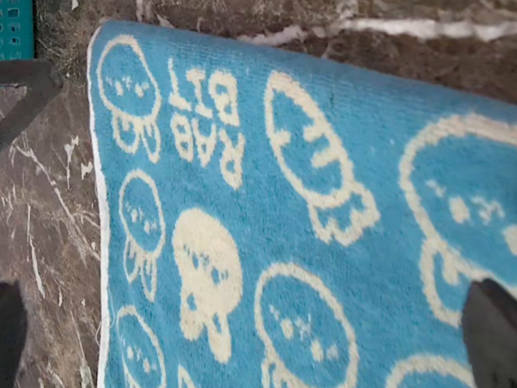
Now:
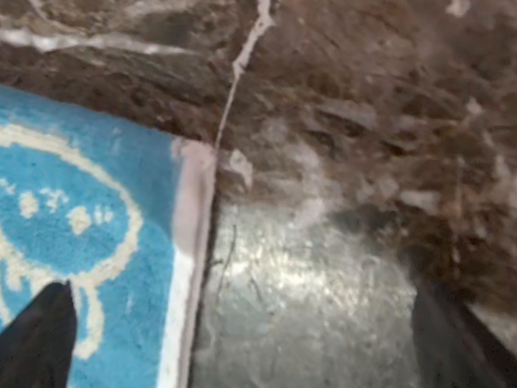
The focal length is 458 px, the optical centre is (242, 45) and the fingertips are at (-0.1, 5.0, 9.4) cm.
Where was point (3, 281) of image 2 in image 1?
[439, 274]
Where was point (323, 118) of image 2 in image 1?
out of view
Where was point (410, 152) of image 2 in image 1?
out of view
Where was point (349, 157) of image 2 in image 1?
out of view
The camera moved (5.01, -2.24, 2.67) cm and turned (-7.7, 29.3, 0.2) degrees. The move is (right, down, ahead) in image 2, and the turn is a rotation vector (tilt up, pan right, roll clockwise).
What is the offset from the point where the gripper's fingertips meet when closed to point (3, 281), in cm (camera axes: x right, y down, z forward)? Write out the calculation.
In image 1: (439, 274)
Lens distortion: small
Without the rotation = (439, 274) rotated by (7.7, -29.3, -0.2) degrees = (190, 187)
Shift in x = 190 - 3 = 187 px
Pixels from centre = 190 - 242 = -52 px
Depth = (focal length * move right - pixels from centre * move ahead) / shift = (458 * 5.01 - (-52) * 2.67) / 187 = (2294.58 - (-138.84)) / 187 = 2433.42 / 187 = 13.0 cm
Right of the camera: about -6.8 cm
Down from the camera: about 6.3 cm
Offset = (right, down, depth) - fingertips = (-6.8, 6.3, 13.0) - (-0.1, 5.0, 9.4) = (-6.7, 1.3, 3.6) cm
Between the fingers? no
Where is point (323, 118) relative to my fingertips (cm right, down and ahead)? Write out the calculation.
In image 1: out of view, so can't triangulate
Estimated depth: about 10.2 cm
Right of the camera = (x - centre x) * depth / focal length = (323 - 242) * 10.2 / 458 = 1.8 cm
Down from the camera = (y - centre y) * depth / focal length = (118 - 45) * 10.2 / 458 = 1.6 cm
Offset = (right, down, depth) - fingertips = (1.8, 1.6, 10.2) - (-0.1, 5.0, 9.4) = (1.9, -3.4, 0.8) cm
Between the fingers? no
